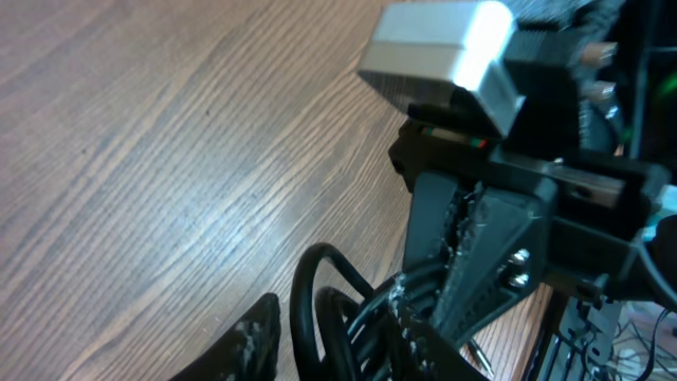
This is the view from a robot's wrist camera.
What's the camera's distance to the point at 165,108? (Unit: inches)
approx. 13.4 inches

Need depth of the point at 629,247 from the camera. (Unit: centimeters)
approx. 13.0 centimeters

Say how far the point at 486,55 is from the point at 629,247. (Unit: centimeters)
approx. 10.2 centimeters

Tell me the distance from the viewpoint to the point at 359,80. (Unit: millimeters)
approx. 415 millimeters

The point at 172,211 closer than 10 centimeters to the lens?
no

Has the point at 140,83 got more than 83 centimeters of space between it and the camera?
no

